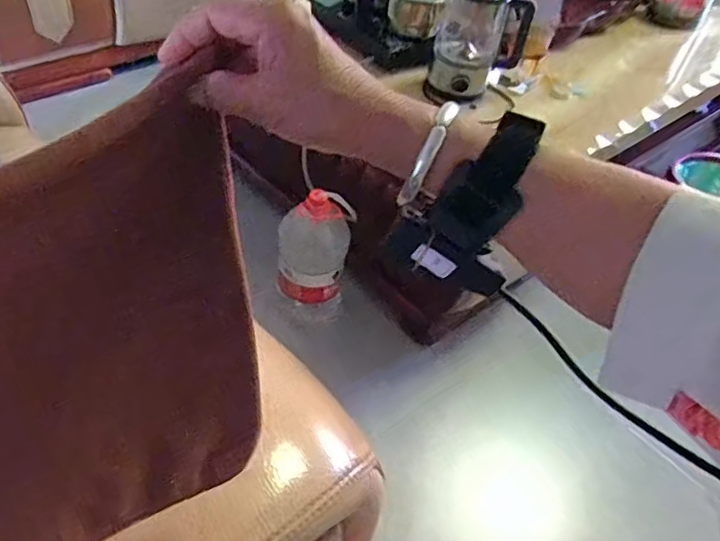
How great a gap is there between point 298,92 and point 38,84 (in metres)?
2.11

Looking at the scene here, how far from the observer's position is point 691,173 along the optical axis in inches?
75.47

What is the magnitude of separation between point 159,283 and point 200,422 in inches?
4.24

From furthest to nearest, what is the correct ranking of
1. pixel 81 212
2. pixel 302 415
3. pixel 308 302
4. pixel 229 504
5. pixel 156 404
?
1. pixel 308 302
2. pixel 302 415
3. pixel 229 504
4. pixel 156 404
5. pixel 81 212

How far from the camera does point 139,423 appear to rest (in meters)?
0.40

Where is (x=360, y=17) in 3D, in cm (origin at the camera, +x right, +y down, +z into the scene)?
(-0.3, -65.5, 153.4)

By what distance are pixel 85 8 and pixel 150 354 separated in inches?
76.62

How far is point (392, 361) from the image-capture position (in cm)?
139.2

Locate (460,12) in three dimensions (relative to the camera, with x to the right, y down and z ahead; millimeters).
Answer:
(218, -573, 1343)

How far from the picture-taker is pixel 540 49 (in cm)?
140.4

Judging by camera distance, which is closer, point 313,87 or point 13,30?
point 313,87

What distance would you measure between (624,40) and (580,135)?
0.65 metres

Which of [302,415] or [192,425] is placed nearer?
[192,425]

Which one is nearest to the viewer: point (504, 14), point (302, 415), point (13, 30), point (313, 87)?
point (313, 87)

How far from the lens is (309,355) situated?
1480mm

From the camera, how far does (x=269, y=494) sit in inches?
20.47

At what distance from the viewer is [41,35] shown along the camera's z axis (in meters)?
1.88

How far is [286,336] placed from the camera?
1481 millimetres

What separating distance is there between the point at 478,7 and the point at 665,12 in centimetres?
105.5

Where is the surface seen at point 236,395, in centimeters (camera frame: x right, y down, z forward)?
(-9.0, 9.1, 41.5)

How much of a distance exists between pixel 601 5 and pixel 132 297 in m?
2.08

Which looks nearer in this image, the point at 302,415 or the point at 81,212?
the point at 81,212

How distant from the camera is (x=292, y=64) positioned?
0.30 meters
